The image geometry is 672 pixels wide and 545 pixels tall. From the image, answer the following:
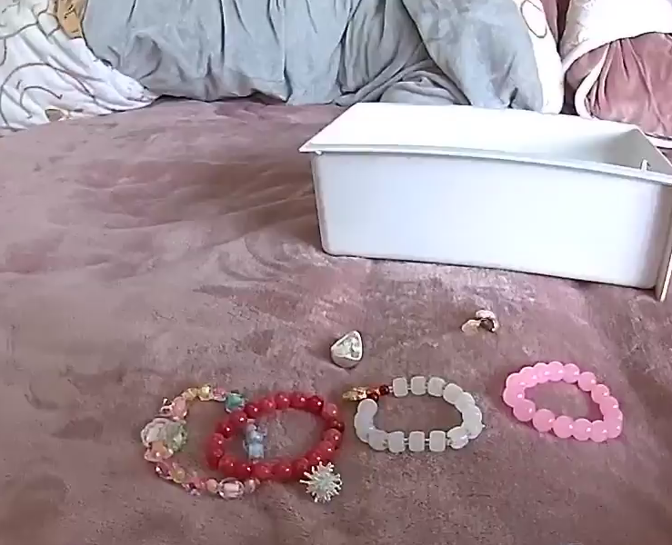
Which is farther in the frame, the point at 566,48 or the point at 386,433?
the point at 566,48

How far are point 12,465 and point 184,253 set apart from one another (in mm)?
267

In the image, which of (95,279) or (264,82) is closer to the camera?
(95,279)

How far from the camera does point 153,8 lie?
898 mm

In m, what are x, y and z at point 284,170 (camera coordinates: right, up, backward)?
(-0.064, 0.130, -0.697)

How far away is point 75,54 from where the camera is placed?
0.889m

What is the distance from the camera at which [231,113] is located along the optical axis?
965 millimetres

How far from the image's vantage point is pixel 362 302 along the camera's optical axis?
41.3 centimetres

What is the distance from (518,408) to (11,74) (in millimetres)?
1032

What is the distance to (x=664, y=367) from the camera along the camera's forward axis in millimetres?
321

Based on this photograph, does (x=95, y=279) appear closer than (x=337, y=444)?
No

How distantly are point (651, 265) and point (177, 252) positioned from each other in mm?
404

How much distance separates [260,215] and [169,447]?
12.70 inches

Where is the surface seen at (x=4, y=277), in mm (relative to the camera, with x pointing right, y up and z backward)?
(-304, 10, -453)

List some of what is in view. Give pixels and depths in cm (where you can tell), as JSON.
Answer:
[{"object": "red bracelet", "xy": [277, 436]}, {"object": "pink bracelet", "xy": [564, 401]}, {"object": "white bracelet", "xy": [421, 415]}, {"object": "mixed-bead bracelet", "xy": [166, 440]}, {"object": "white bin", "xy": [494, 209], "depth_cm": 41.5}]

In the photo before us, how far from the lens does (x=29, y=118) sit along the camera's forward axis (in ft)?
3.050

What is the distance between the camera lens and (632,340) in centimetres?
35.3

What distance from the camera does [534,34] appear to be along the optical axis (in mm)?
778
